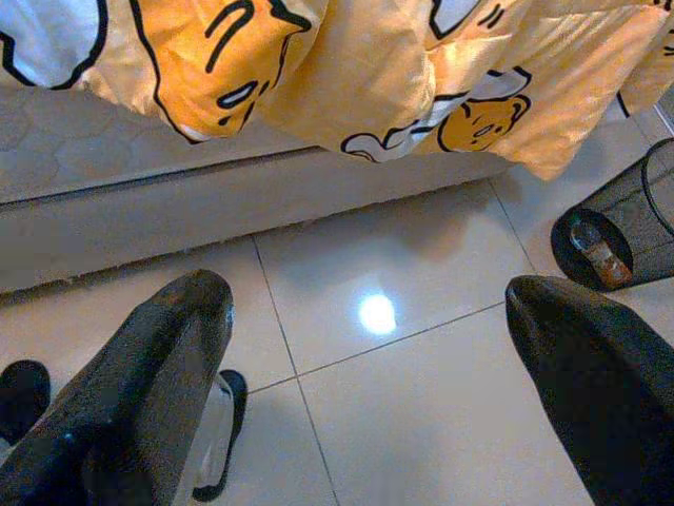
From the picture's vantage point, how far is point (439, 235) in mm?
888

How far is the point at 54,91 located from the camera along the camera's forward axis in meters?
0.336

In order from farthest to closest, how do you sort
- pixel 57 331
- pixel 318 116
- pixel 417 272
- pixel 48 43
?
pixel 417 272
pixel 57 331
pixel 318 116
pixel 48 43

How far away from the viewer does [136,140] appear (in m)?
0.420

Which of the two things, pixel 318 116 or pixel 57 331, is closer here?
pixel 318 116

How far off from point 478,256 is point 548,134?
1.077ft

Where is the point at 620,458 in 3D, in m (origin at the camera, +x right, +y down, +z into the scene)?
(0.046, 0.033, 0.068)

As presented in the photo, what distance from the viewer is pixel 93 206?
490mm

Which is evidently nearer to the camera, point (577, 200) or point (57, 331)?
point (57, 331)

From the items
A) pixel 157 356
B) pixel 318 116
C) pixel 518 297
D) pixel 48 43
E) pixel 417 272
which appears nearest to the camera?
pixel 157 356

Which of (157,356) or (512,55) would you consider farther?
(512,55)

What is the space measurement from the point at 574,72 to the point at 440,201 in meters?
0.403

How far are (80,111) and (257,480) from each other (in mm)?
567

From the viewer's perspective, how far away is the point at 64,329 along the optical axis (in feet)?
2.193

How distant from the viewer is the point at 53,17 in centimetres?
26.8

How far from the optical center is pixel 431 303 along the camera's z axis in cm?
82.9

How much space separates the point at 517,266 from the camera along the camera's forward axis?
0.902 meters

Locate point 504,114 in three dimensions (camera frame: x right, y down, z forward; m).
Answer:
(0.234, -0.192, 0.585)

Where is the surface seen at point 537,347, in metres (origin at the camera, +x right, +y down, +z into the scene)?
(0.042, 0.020, 0.089)

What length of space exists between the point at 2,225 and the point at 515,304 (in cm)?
55.2

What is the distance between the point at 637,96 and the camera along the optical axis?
0.706 meters

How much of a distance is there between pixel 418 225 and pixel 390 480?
0.477m

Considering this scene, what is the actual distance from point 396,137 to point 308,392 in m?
0.480
